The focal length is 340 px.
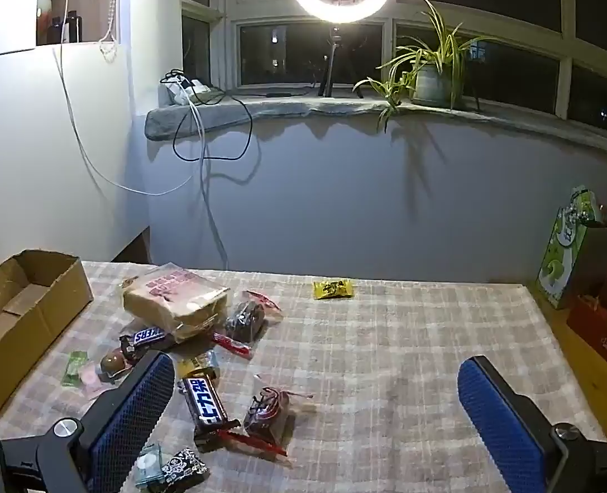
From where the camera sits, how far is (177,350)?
337mm

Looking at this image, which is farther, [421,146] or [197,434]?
[421,146]

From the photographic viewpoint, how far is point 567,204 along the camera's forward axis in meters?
0.703

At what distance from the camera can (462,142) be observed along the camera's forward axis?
27.60 inches

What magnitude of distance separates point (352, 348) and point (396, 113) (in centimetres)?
55.0

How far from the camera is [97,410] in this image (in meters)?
0.068

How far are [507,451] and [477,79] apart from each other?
62.70 inches

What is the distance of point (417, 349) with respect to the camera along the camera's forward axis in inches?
13.07

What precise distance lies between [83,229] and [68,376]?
0.457 meters

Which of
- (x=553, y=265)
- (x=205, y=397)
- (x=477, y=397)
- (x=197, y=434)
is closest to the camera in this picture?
(x=477, y=397)

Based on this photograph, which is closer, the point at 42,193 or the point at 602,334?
the point at 42,193

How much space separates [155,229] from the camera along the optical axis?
92.2 cm

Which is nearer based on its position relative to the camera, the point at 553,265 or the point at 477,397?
the point at 477,397

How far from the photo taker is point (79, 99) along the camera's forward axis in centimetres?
56.5

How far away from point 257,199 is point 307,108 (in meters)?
0.253

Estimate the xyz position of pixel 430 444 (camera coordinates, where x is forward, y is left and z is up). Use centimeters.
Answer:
(23.2, -10.2, -15.9)

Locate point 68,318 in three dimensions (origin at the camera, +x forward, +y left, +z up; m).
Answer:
(0.359, 0.301, -0.089)

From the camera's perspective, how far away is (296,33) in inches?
50.99

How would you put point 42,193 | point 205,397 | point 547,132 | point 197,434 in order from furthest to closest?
point 547,132
point 42,193
point 205,397
point 197,434

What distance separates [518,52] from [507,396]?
1686 millimetres

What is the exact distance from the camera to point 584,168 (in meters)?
0.655

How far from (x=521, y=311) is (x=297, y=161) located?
575 mm

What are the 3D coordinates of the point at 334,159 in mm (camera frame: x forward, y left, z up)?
(768, -69, 199)
